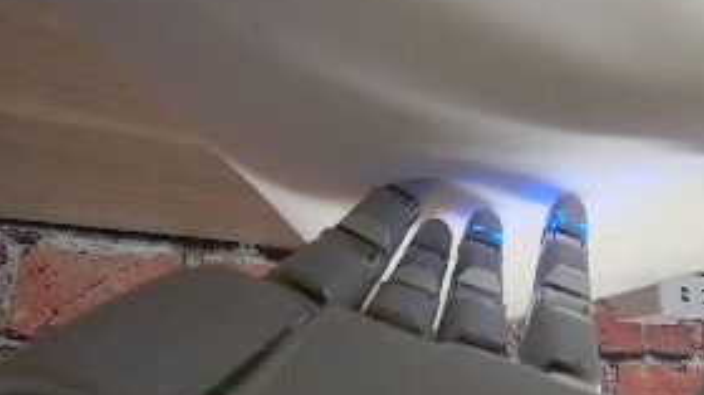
The distance from the camera to the spot at (79, 305) is 17.0 inches.
In this image, the depth of the spot at (139, 192) is roughly 14.9 inches.
The depth gap between the spot at (162, 184) and the farther spot at (51, 232) is 2.9 inches.
From the viewpoint of this photo, the spot at (36, 240) is 17.1 inches away.
